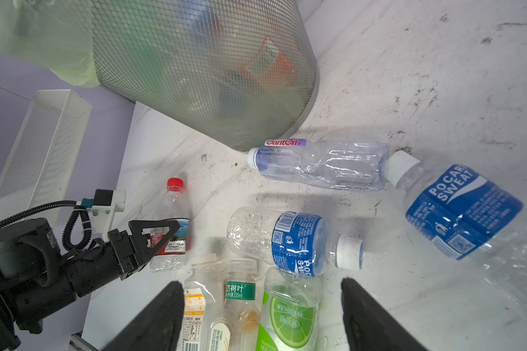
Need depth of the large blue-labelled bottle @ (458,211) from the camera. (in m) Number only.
0.152
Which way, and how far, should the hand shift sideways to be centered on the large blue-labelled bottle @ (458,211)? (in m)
right: 0.151
